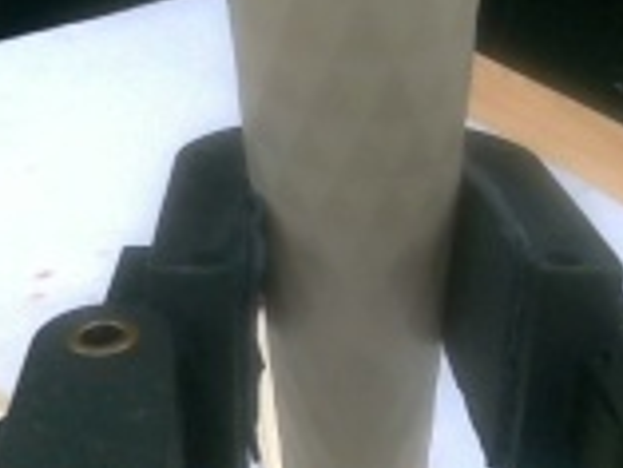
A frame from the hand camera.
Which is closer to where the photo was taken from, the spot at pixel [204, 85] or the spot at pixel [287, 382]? spot at pixel [287, 382]
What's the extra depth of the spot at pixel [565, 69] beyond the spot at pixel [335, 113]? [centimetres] 146.3
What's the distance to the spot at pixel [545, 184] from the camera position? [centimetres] 9.0
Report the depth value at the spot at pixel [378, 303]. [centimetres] 9.3
